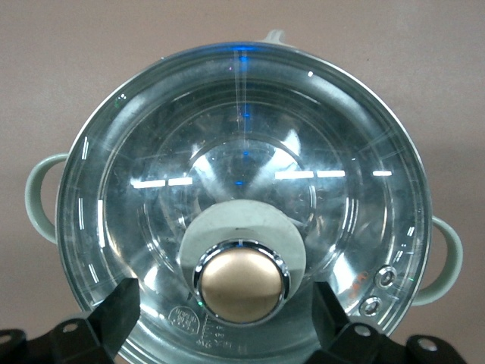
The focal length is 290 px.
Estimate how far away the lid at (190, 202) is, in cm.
18.1
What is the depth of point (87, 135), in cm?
17.9
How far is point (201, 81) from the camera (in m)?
0.180
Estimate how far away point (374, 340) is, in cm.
10.0
